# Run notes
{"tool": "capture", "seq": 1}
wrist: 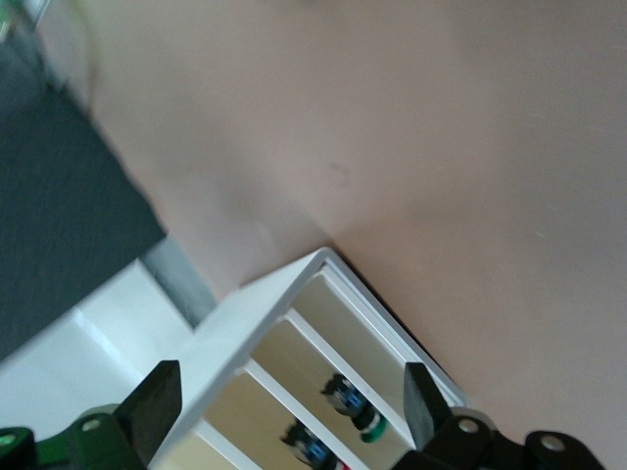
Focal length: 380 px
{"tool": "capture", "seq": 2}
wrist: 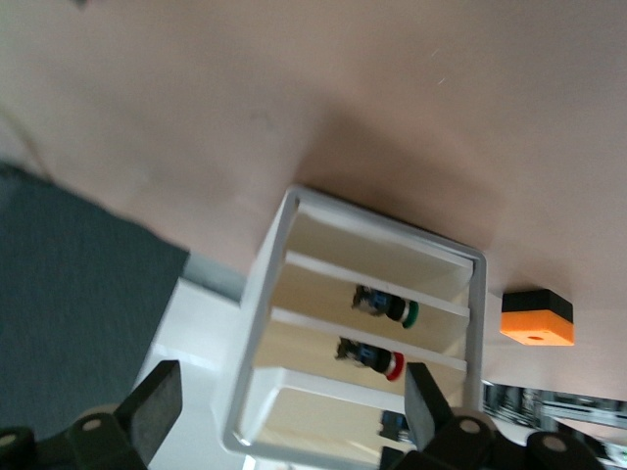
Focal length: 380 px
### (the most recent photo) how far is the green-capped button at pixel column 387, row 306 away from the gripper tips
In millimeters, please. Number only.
316

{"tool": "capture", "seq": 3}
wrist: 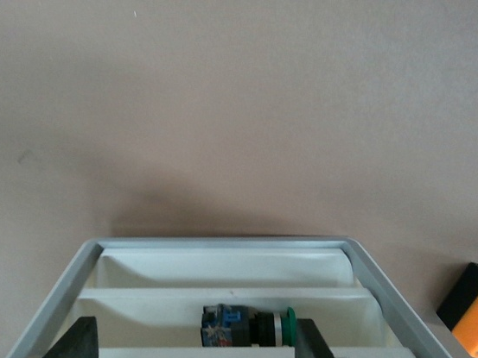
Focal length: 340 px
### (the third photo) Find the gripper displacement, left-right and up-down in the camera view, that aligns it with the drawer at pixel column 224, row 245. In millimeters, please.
right 17 / up 10

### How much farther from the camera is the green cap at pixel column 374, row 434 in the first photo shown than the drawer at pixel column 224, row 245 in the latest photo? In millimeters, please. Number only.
78

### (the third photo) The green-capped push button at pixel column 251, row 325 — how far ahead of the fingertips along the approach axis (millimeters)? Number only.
104

